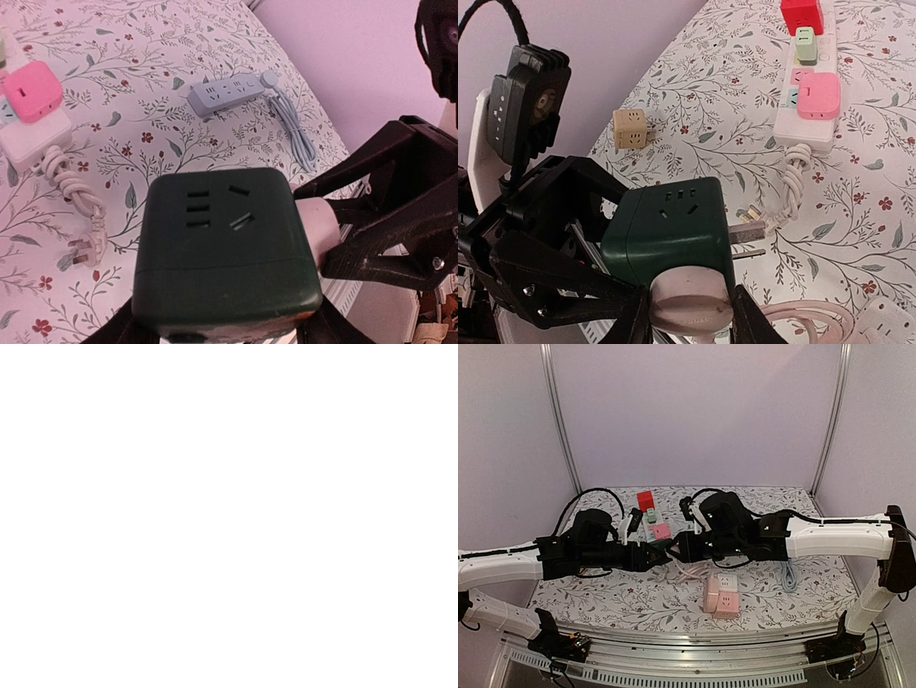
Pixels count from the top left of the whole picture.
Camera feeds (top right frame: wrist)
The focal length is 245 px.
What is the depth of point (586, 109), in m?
0.570
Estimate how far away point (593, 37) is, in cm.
49.7
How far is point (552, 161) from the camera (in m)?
0.157
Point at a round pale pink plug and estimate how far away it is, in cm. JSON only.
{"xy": [690, 304], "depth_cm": 8.1}
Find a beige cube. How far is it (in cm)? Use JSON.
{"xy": [630, 129], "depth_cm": 41.1}
